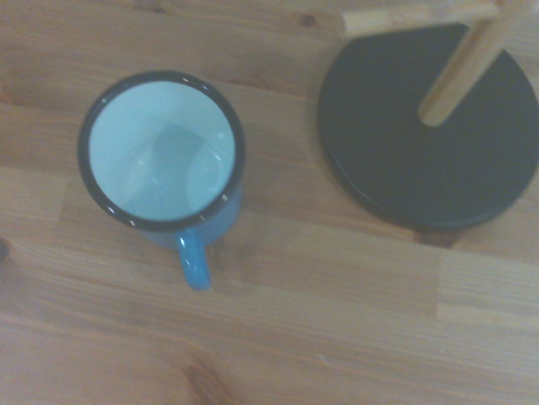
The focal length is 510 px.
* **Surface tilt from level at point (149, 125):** 83 deg
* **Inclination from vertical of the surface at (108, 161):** 5 deg
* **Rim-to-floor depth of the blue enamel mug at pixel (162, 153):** 7.5 cm
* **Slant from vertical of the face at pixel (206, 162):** 89 deg
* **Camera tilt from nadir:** 15 deg
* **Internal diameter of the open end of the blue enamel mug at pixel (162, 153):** 8.3 cm
